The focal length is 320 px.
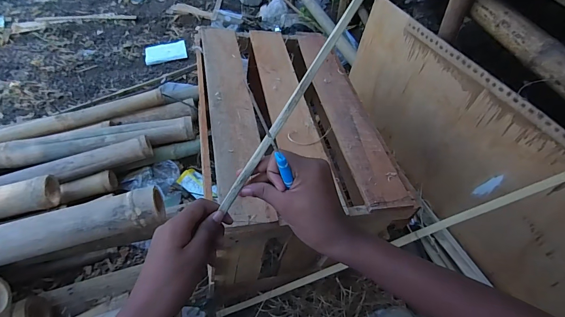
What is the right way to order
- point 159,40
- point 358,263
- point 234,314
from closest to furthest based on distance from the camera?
point 358,263 → point 234,314 → point 159,40

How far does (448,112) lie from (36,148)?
44.33 inches

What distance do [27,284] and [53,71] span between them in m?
0.931

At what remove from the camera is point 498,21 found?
0.695m

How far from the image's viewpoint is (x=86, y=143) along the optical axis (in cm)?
95.2

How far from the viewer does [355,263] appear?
0.313 metres

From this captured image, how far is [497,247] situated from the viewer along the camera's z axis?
0.698m

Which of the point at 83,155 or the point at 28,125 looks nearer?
the point at 83,155

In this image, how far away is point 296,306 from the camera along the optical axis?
0.723m

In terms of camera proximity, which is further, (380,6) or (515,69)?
(515,69)

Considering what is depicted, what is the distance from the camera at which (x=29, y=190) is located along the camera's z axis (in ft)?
2.581

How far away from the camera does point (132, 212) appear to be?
615 millimetres

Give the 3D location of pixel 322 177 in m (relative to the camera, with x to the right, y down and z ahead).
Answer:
(0.041, 0.020, 0.324)

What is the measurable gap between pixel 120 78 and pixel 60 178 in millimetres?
605

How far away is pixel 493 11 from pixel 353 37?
2.151 feet

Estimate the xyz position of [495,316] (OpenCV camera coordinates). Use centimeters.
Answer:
(18.9, 14.0, 27.4)

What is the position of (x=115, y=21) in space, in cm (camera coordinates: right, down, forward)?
(-82.0, -67.9, 157.6)

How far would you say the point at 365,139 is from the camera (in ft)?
2.080

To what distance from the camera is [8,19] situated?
161.7 cm

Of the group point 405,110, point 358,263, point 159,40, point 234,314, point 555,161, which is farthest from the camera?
point 159,40

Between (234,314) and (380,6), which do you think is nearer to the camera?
(234,314)

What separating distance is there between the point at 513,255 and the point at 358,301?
0.349 metres

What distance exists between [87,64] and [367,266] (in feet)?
4.981
